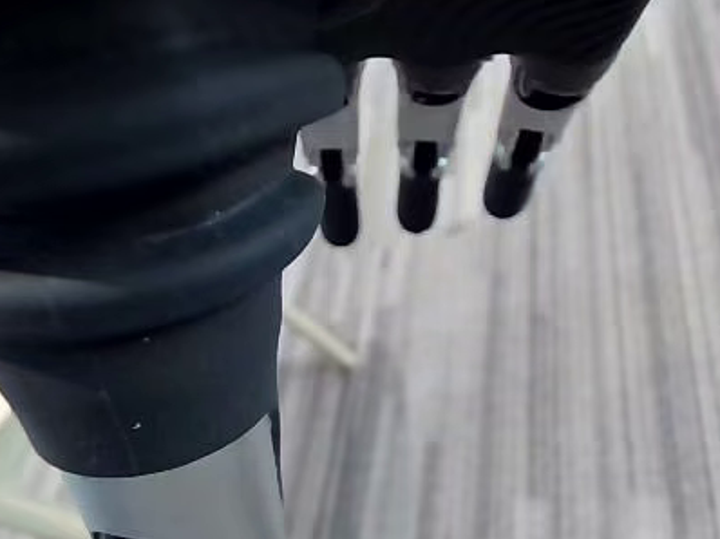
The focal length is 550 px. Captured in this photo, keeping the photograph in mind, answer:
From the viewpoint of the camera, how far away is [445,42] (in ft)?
0.242

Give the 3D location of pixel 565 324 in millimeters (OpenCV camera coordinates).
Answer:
(254, 68, 646)

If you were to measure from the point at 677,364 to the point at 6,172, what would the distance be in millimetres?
620

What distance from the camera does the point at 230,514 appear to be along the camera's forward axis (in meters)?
0.065

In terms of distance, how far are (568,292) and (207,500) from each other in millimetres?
671

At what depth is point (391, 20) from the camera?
67mm

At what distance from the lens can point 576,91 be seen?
10.6 cm

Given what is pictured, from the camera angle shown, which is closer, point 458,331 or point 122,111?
point 122,111

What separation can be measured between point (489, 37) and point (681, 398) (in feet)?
1.841

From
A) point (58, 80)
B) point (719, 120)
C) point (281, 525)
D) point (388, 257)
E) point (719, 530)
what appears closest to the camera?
point (58, 80)

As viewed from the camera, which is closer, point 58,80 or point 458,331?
point 58,80

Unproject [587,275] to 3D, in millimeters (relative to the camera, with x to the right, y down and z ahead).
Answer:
(288, 8, 667)

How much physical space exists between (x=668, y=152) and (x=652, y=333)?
0.899ft

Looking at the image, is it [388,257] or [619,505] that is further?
[388,257]

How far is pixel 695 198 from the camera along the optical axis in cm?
64.2

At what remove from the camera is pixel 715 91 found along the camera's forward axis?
715mm

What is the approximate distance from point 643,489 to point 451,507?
209 millimetres

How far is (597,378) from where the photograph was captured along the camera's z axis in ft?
1.903

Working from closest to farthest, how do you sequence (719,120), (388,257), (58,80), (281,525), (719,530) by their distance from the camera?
(58,80)
(281,525)
(719,530)
(719,120)
(388,257)

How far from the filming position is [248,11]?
0.050 metres

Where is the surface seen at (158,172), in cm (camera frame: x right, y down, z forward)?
(-1.7, -0.8, 4.9)

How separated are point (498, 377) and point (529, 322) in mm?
82

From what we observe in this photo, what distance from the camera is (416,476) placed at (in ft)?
2.110
